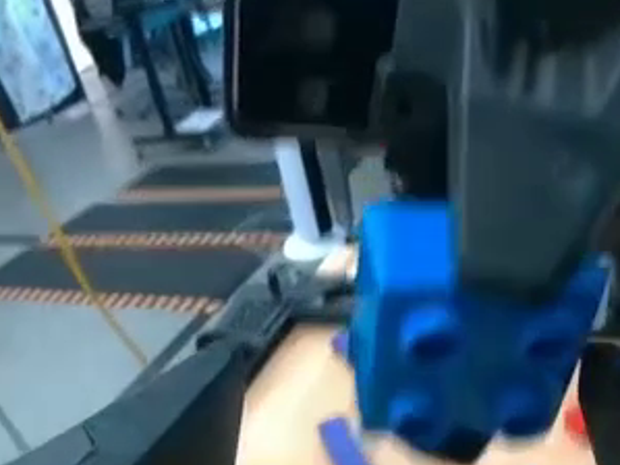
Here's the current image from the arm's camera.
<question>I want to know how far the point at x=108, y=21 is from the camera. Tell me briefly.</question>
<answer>About 449 centimeters from the camera.</answer>
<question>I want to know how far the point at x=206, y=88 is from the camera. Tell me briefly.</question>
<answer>About 474 centimeters from the camera.</answer>
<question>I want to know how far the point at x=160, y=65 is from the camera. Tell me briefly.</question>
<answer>About 465 centimeters from the camera.</answer>
